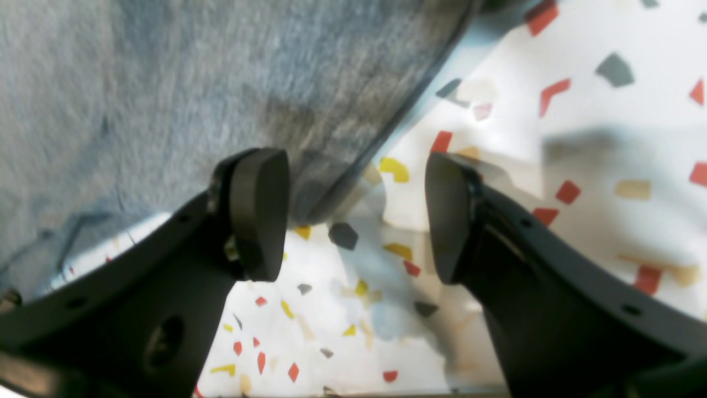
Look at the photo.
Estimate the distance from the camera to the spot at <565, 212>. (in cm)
Roughly 9.6 cm

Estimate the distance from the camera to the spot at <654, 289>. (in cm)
Roughly 9.2 cm

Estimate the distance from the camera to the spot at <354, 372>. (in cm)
Roughly 15.6 cm

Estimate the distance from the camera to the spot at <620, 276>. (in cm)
Roughly 9.5 cm

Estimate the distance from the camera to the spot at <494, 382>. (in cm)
Roughly 12.1 cm

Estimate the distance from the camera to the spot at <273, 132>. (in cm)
Roughly 13.3 cm

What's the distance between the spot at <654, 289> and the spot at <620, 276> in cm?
Roughly 1.0 cm

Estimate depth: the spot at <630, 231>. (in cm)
Roughly 9.1 cm

